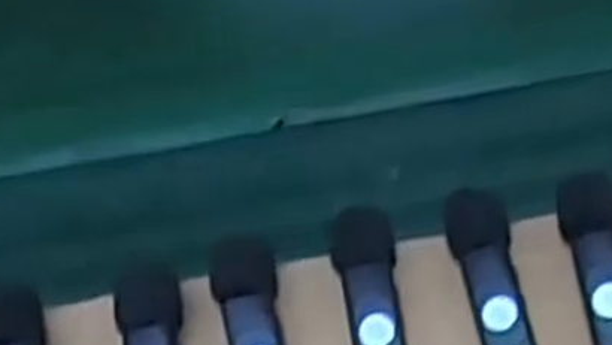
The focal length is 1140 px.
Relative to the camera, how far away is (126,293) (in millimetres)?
339

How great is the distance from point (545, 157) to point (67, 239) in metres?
0.165

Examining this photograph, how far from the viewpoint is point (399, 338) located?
1.054ft

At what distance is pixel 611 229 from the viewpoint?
33.1cm

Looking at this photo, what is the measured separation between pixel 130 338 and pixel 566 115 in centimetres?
16.8

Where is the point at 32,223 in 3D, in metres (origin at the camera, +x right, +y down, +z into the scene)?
(-0.094, 0.018, 0.407)

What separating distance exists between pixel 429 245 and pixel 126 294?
90 millimetres

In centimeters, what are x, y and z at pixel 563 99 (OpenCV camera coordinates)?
(9.2, -2.6, 40.3)

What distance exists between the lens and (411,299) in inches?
13.12

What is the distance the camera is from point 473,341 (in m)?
0.322

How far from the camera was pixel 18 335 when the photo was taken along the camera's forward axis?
336 mm

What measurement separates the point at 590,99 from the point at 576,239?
3.32 inches

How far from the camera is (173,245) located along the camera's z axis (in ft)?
1.292

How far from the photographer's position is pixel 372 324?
12.69 inches

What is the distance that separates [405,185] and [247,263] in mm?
72

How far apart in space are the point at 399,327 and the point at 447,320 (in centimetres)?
1.5

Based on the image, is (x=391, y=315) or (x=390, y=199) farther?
(x=390, y=199)

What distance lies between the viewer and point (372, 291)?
0.329 meters

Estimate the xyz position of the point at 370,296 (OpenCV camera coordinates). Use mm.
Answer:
(19, 36, 328)
